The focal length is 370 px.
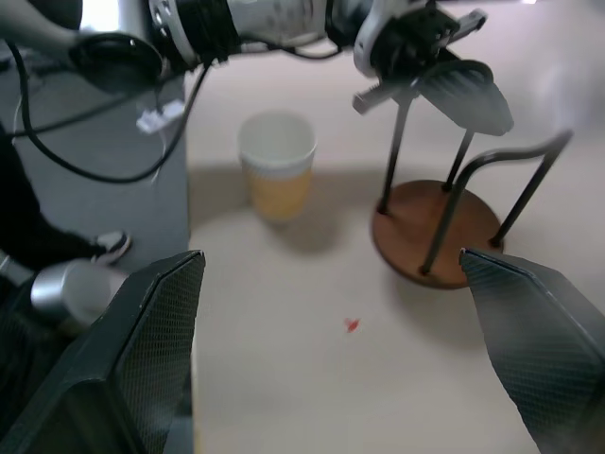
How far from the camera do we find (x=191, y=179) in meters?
0.422

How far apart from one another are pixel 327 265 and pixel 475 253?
25.4cm

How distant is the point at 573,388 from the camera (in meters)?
0.064

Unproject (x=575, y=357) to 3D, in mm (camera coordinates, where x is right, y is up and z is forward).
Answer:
(48, -23, 63)

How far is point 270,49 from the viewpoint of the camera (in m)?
0.314

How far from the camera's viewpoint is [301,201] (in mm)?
377

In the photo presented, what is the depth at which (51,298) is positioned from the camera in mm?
407

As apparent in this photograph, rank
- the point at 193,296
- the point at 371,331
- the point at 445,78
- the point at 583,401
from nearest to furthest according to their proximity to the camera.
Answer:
the point at 583,401, the point at 193,296, the point at 445,78, the point at 371,331

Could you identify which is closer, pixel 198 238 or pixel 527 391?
pixel 527 391

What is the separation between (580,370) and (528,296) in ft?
0.053

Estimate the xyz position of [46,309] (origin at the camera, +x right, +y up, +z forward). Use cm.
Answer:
(-27.5, -9.1, 40.4)

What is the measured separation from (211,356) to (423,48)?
274 millimetres

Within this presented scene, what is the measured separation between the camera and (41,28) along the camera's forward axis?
0.884 ft

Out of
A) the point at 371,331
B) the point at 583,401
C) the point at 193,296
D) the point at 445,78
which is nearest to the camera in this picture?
the point at 583,401

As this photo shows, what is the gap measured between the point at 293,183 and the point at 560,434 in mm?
292

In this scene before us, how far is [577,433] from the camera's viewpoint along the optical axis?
0.064m

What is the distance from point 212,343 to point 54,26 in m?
0.268

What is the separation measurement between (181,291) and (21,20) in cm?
29.7

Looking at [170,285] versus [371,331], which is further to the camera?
[371,331]

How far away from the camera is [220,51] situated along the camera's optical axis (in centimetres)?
30.1

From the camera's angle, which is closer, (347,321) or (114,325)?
(114,325)

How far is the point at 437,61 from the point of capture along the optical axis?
0.249m

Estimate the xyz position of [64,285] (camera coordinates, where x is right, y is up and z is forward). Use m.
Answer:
(-0.261, -0.066, 0.414)
